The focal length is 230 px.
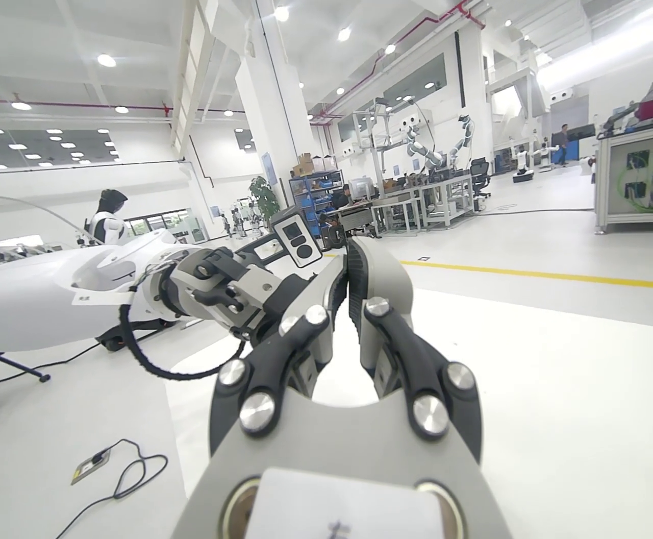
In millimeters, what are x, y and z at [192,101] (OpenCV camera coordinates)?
(-3724, -3632, 5500)

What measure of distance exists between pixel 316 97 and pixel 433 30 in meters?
3.273

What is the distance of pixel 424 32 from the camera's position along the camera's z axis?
548.4 centimetres

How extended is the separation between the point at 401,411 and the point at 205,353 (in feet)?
2.226

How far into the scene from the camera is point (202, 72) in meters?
4.805

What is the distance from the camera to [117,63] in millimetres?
4659

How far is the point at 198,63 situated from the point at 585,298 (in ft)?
22.441

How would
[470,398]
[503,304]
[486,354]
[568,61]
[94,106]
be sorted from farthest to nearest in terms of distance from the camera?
1. [94,106]
2. [568,61]
3. [503,304]
4. [486,354]
5. [470,398]

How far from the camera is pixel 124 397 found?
166.2 centimetres

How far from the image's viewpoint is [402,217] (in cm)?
414.7

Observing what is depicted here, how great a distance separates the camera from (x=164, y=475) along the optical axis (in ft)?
3.570

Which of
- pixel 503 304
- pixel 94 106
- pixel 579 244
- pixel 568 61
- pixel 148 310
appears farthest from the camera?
pixel 94 106

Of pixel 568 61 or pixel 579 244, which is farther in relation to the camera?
pixel 568 61

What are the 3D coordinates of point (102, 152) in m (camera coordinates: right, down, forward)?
(-6.298, -2.581, 5.885)

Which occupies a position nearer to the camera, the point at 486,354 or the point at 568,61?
the point at 486,354

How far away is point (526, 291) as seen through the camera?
66.33 inches

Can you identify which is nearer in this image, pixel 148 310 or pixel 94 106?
pixel 148 310

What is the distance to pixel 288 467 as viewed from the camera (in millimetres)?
51

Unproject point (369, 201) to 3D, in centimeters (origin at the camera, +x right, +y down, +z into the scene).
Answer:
(40.6, -88.8, 403.6)

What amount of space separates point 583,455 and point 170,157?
8886 millimetres

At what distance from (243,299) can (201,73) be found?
6.733 m

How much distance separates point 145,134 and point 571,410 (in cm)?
914.7

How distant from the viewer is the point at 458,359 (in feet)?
1.281
